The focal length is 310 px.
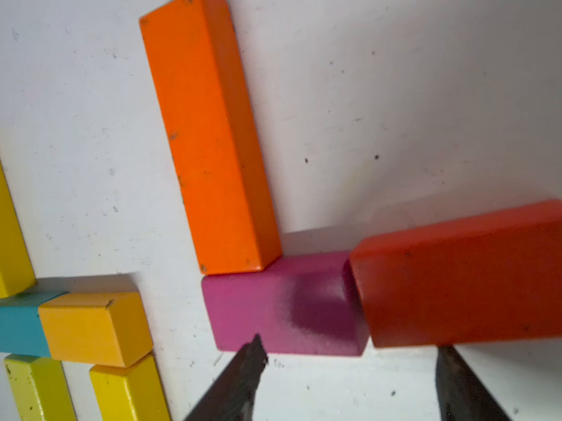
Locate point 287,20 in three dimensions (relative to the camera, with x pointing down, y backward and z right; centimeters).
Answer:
(-5.9, -10.1, 0.3)

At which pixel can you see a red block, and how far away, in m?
[475,277], 0.077 m

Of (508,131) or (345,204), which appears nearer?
(508,131)

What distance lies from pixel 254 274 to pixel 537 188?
9.4cm

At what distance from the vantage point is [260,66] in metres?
0.110

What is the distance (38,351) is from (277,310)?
0.161 metres

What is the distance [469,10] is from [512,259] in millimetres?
63

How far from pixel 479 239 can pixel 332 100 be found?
59 millimetres

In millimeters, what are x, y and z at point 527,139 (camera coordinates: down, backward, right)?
(-18, -74, 68)

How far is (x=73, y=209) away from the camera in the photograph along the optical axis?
0.185 meters

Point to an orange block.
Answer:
(209,130)

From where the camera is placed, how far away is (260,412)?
152 millimetres

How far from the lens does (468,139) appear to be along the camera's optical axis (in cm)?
8.2

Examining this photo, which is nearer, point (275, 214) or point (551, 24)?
point (551, 24)

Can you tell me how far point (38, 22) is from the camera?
16.7cm

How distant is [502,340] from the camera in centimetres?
7.7

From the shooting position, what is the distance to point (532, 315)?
72mm

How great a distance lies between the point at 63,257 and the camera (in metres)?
0.199

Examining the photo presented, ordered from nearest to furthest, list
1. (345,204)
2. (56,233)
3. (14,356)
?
(345,204)
(56,233)
(14,356)

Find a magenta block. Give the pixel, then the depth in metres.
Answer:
[281,305], 0.114 metres
